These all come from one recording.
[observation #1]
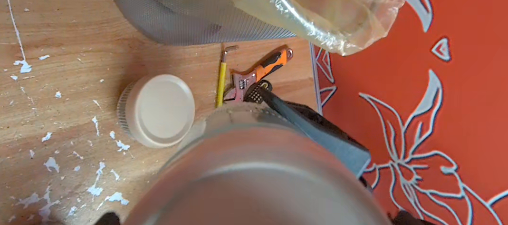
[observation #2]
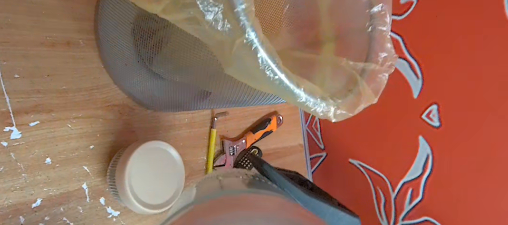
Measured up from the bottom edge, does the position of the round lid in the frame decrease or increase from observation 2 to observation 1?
increase
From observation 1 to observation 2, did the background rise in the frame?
no
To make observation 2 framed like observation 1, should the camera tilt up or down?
down
